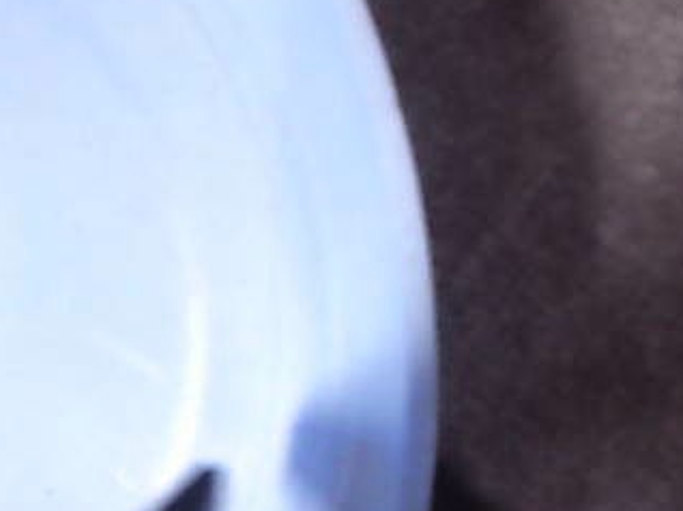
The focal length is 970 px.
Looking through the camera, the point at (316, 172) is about 4.3 in away.
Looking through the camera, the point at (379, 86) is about 4.3 in away.
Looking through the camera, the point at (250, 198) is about 4.4 in away.
